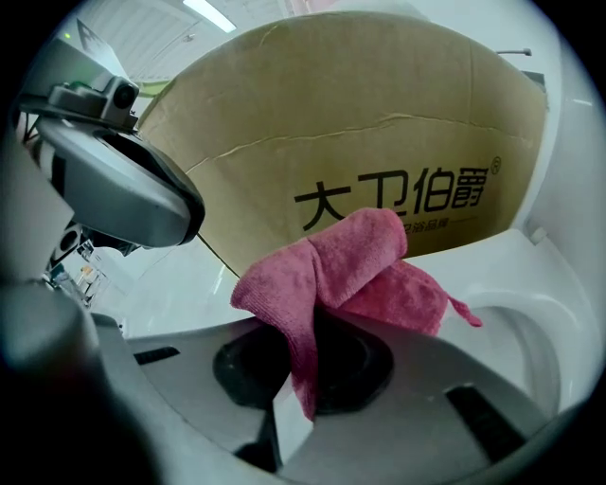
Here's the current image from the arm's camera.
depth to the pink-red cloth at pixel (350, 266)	4.2in
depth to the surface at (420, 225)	8.5in
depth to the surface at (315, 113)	5.0in
